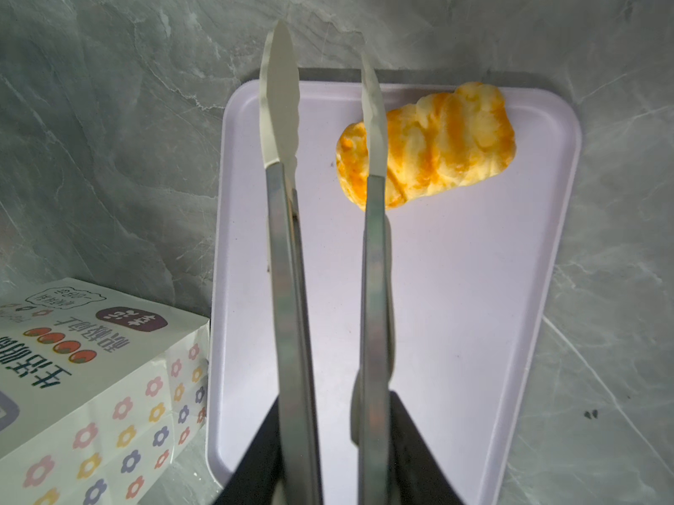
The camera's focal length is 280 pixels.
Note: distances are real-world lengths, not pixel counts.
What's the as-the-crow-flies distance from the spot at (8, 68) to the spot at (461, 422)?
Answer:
598 mm
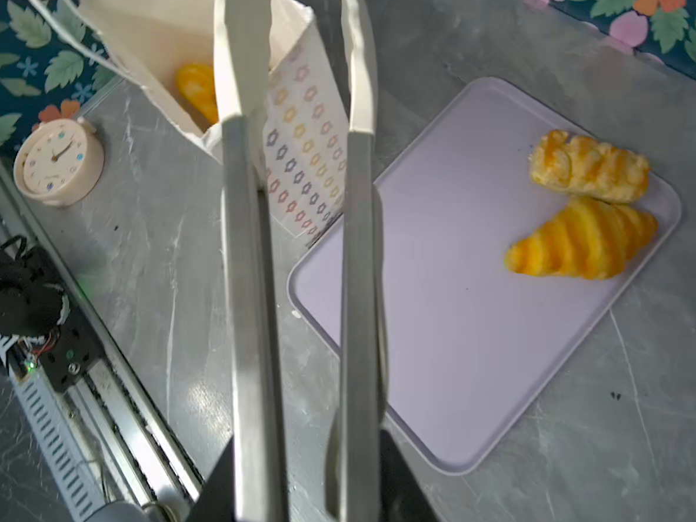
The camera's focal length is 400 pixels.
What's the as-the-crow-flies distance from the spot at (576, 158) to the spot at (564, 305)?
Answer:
149 mm
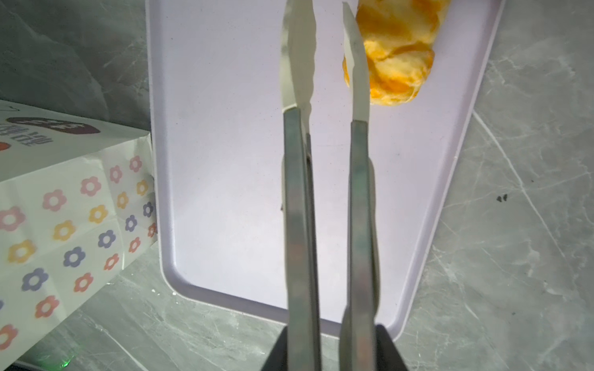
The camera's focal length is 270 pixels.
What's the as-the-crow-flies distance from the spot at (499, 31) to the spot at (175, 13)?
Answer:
260 mm
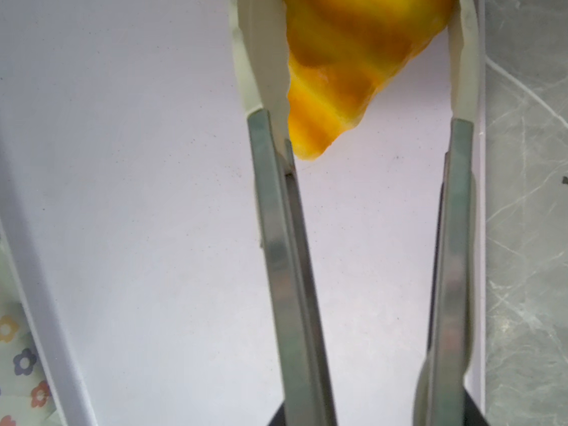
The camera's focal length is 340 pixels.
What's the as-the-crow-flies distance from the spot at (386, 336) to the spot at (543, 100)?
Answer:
157 mm
